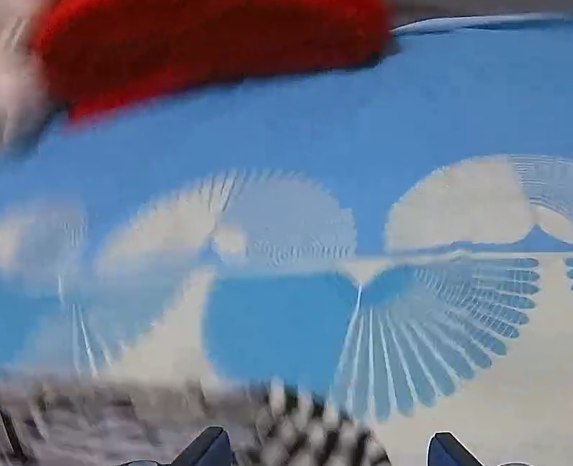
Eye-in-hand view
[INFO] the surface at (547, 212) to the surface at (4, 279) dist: 58.0cm
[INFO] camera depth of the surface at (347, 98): 71.4cm
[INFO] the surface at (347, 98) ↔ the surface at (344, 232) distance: 30.1cm
